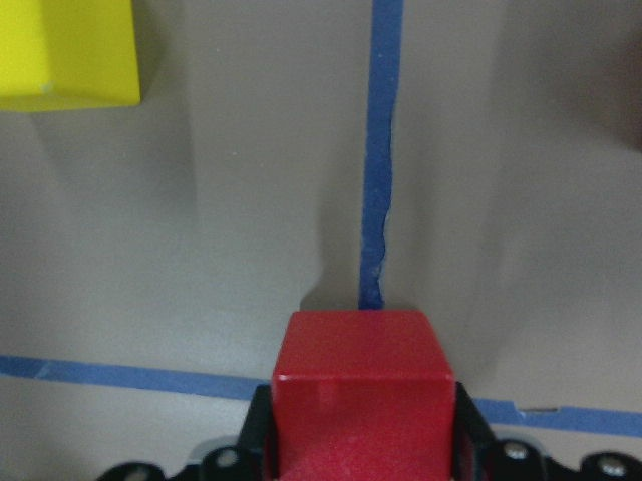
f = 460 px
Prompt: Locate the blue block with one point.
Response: Not in the image

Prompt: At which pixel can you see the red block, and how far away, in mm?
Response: (361, 397), 127 mm

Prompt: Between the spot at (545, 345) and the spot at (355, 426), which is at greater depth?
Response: spot at (545, 345)

